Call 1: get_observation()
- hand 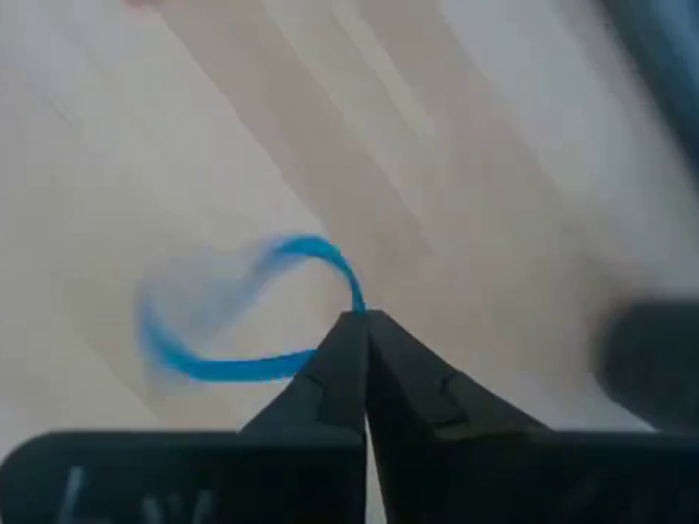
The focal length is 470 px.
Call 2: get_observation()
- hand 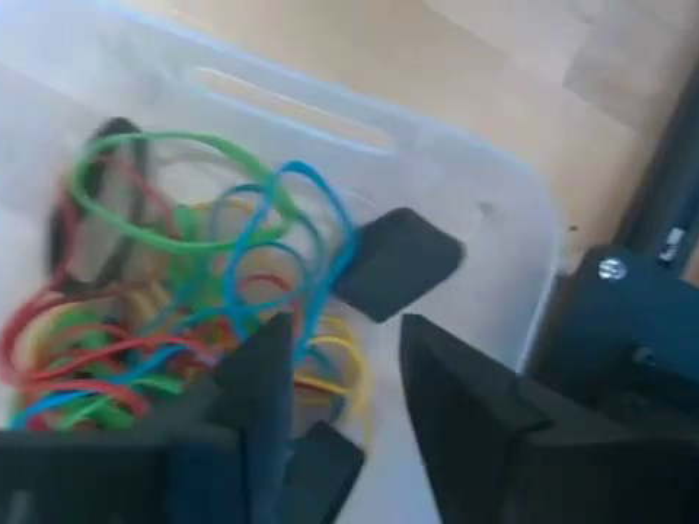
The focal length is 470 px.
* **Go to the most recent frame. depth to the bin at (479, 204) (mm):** 194
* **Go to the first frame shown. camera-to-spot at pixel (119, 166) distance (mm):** 225
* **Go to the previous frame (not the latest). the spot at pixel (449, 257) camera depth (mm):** 293
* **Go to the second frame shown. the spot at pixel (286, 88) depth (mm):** 172
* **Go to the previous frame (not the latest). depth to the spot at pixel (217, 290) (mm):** 246
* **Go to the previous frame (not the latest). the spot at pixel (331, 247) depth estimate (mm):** 267
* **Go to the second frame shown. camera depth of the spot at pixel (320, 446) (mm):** 155
